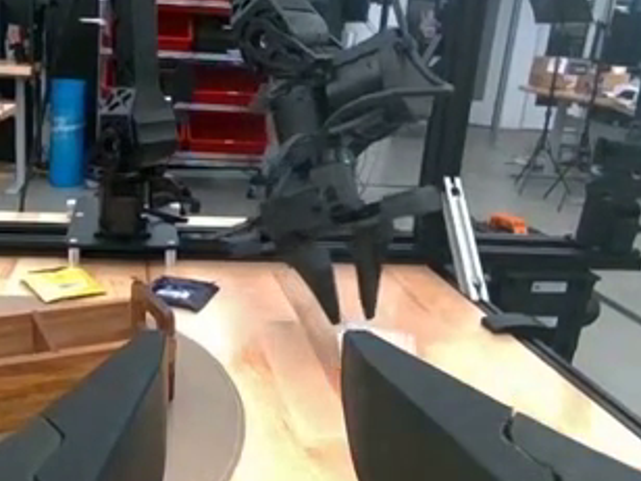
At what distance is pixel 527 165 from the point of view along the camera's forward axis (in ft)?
14.54

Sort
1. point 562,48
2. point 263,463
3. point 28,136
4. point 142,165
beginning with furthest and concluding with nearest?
point 562,48, point 28,136, point 142,165, point 263,463

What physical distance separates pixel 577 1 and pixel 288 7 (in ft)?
14.01

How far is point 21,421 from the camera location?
400 millimetres

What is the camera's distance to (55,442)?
65mm

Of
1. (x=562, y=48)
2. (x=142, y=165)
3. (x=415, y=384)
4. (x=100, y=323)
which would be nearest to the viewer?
(x=415, y=384)

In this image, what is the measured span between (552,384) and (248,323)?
0.25 metres

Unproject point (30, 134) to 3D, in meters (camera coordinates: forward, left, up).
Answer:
(3.817, 1.737, 0.641)

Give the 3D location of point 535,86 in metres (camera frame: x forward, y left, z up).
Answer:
(4.543, -1.316, 0.966)

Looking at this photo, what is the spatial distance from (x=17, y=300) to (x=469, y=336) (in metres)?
0.42

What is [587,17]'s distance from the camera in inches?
171.61

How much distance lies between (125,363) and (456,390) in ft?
0.14

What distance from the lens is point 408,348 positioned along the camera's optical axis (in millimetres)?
605

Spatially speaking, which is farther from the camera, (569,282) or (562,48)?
(562,48)

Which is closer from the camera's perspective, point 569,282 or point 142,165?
point 142,165

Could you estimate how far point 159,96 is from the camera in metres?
0.70

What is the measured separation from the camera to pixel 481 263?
0.85 metres

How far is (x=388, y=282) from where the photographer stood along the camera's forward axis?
76.1 cm

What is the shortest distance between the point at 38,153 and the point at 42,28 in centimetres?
78.3

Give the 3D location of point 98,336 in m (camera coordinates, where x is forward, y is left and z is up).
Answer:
(0.474, 0.162, -0.070)

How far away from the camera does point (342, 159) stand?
0.56 m

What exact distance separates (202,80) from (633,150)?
335.4 cm

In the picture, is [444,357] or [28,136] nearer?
[444,357]
